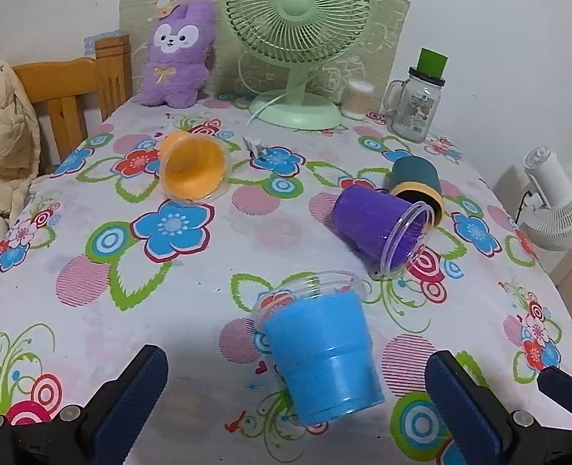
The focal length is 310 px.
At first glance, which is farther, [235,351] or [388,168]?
[388,168]

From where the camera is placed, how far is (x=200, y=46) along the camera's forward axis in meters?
0.480

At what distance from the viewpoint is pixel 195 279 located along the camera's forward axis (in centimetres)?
25.1

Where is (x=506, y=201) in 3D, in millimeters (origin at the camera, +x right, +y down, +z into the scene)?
(711, -117, 820)

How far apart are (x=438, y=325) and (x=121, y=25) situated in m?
0.758

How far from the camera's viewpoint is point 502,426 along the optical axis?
0.181 ft

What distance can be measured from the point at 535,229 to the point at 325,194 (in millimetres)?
669

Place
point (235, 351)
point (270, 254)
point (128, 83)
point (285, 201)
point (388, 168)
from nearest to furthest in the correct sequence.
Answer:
point (235, 351), point (270, 254), point (285, 201), point (388, 168), point (128, 83)

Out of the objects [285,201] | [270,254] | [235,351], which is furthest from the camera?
[285,201]

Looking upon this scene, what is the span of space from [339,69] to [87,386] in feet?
2.208

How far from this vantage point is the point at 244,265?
0.269 meters

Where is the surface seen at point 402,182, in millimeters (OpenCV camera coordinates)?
(127, -56, 321)

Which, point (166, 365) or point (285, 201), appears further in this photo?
point (285, 201)

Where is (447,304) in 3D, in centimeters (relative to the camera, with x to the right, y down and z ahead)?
(15.5, 6.7, 26.3)

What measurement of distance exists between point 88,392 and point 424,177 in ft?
1.253

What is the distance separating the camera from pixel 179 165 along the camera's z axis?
13.16 inches

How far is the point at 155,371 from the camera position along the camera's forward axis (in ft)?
0.315

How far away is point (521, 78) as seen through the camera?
55.9 centimetres

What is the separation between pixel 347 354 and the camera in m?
0.154

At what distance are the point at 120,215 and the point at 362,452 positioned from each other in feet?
1.018

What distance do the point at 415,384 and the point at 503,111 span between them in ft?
2.548

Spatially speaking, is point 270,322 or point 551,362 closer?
point 270,322

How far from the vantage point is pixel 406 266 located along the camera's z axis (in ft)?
0.964
